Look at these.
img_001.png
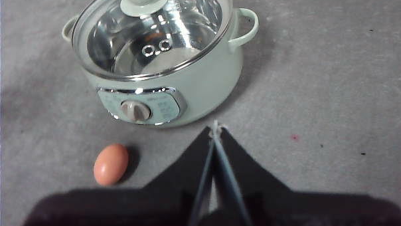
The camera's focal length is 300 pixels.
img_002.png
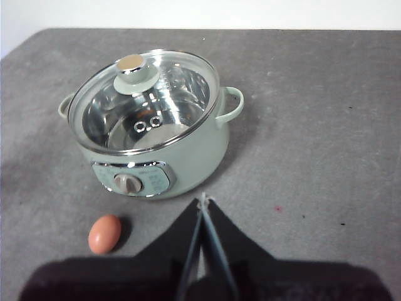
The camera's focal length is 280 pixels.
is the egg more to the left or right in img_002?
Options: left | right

left

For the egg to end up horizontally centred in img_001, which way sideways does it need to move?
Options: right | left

right

